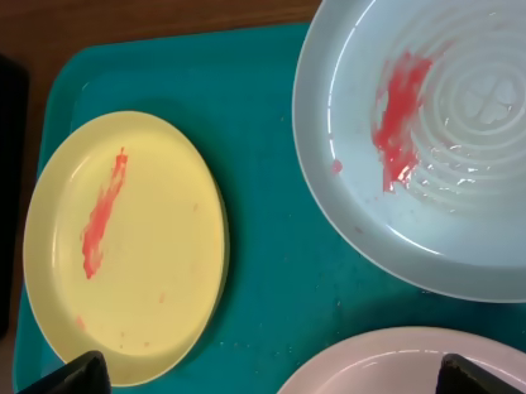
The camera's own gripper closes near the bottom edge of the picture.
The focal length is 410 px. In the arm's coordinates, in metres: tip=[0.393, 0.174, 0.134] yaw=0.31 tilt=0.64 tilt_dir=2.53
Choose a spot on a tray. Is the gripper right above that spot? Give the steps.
Tray: pixel (309, 296)
Spot straight below the gripper: (376, 306)
Offset right in the image ≈ -0.039 m
Offset up in the image ≈ 0.004 m
Image right, in the arm's axes = (cos(yaw), sin(yaw)) = (cos(0.31), sin(0.31)) = (0.952, 0.305)
Image up, in the arm's axes = (-sin(yaw), cos(yaw)) = (-0.305, 0.952)
Move = offset right * image right + offset up * image up = -0.039 * (0.952, 0.305) + 0.004 * (-0.305, 0.952) = (-0.038, -0.008) m
New position = tip + move = (0.393, 0.174) + (-0.038, -0.008) = (0.355, 0.166) m
Distance to move = sqrt((-0.038)^2 + (-0.008)^2) = 0.039 m
Lined up (within 0.02 m)? 0.039 >= 0.02, so no
